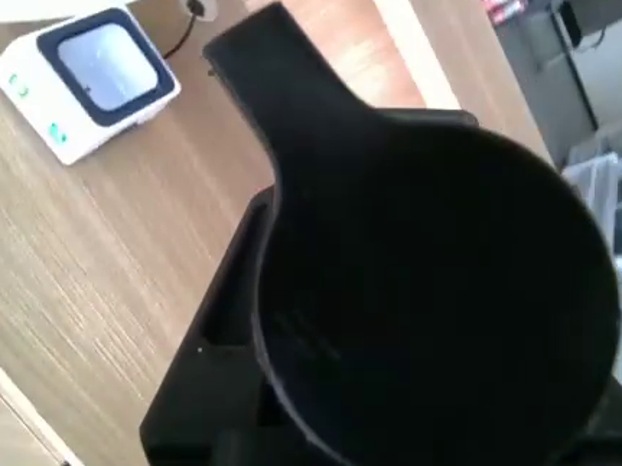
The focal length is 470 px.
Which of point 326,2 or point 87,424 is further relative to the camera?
point 326,2

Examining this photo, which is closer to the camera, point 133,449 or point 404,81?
point 133,449

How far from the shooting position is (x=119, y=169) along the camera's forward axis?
0.446 metres

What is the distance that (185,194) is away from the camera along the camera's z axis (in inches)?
19.42

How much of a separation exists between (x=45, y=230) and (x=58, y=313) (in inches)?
2.75

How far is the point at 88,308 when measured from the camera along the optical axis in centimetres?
40.0

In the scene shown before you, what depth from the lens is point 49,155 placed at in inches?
15.87

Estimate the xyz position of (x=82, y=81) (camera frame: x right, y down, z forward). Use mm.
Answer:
(-182, -122, 374)

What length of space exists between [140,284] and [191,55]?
271 millimetres

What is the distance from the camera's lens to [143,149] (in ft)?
1.540

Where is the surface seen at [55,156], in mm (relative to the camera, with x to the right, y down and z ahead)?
(-221, -66, 407)

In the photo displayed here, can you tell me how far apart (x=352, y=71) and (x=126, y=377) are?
16.93 inches

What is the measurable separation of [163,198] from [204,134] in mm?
96

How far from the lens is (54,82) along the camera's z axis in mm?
364

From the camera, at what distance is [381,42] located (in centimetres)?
55.4

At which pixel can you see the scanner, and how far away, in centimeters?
(94, 75), 38.1 centimeters

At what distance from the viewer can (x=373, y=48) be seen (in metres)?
0.562
